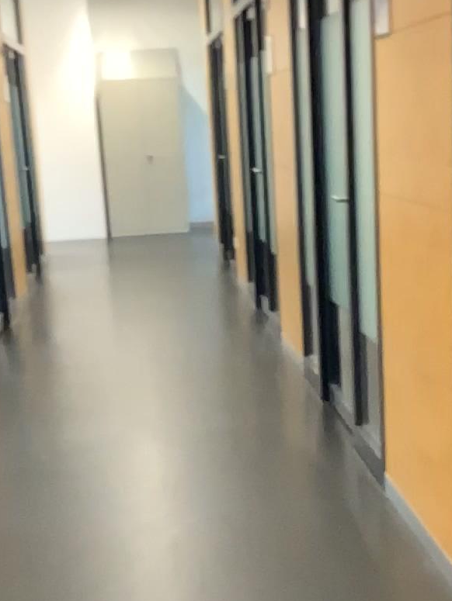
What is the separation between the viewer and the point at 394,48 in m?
3.69

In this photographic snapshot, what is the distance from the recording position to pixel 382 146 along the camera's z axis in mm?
3836

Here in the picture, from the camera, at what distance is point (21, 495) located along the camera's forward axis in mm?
4691

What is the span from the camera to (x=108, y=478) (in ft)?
15.9

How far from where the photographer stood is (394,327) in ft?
12.7

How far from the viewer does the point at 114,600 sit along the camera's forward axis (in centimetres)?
359
